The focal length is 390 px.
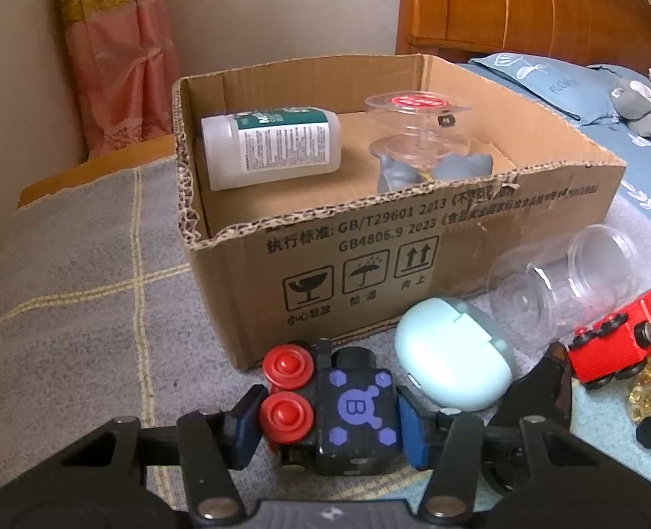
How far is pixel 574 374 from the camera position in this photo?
0.17m

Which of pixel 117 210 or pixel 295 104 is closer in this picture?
pixel 117 210

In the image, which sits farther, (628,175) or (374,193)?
(628,175)

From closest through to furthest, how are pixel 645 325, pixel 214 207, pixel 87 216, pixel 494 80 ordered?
pixel 645 325 → pixel 214 207 → pixel 87 216 → pixel 494 80

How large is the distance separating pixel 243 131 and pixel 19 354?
0.18 metres

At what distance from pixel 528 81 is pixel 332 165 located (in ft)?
3.19

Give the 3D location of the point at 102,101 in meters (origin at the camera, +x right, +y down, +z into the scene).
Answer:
(-0.478, -0.363, 0.682)

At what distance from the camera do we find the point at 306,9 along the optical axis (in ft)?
3.23

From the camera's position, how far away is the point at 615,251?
0.576 feet

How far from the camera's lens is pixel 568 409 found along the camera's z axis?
0.14 meters

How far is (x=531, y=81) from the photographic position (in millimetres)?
882

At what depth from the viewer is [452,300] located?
178mm

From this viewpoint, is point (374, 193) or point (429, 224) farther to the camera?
point (374, 193)

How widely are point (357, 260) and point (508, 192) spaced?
76 millimetres

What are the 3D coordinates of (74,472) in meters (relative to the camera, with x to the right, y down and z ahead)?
(-0.051, 0.040, 0.057)

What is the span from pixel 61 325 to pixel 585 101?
1152mm

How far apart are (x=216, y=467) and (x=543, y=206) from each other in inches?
7.21

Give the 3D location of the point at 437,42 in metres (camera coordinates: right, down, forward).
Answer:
(0.330, -0.676, 0.993)

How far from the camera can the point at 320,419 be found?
122mm

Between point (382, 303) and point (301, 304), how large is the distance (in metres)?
0.04

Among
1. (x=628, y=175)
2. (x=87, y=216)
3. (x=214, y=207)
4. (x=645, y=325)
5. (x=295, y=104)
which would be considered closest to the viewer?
(x=645, y=325)

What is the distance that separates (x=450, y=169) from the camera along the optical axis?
200 mm

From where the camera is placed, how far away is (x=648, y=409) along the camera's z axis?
0.438 ft
